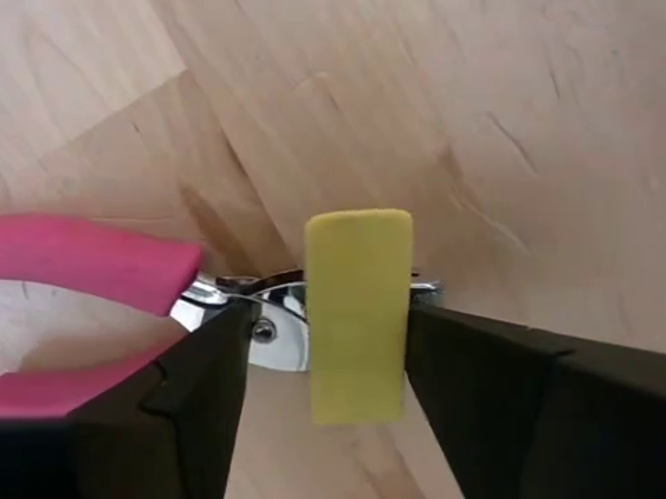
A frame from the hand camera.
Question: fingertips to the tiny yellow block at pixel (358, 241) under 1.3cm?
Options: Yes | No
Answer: No

